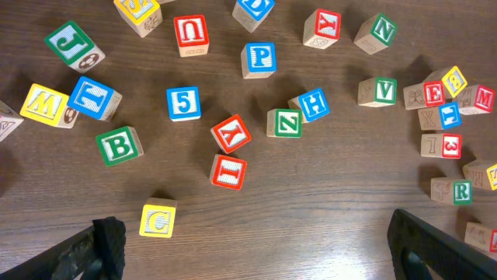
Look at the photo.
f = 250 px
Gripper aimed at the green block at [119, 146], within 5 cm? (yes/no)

No

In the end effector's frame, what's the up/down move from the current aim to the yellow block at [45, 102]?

0.6 cm up

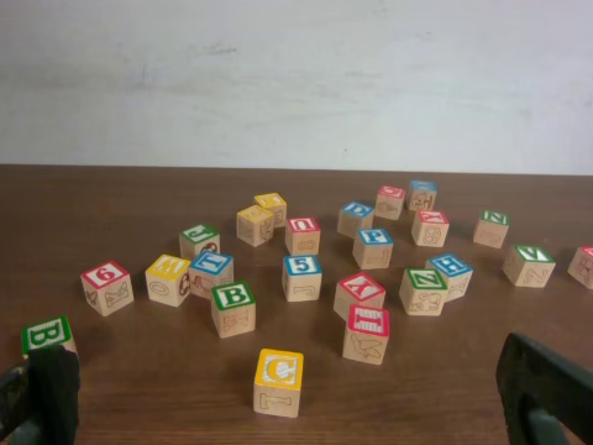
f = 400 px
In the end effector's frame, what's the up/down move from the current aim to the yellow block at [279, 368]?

13.0 cm down

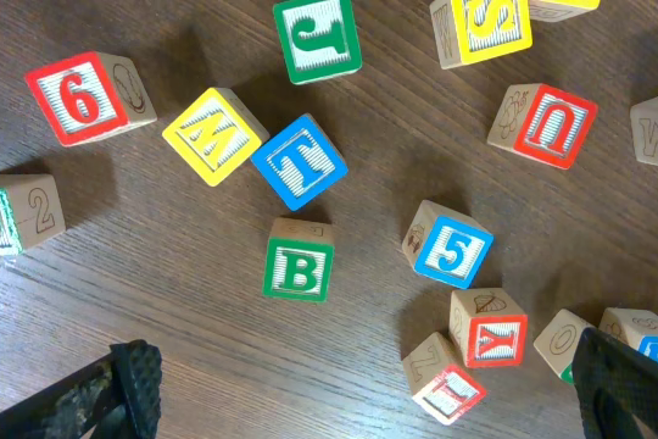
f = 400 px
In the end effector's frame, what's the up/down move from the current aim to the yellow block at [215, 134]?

3.2 cm up

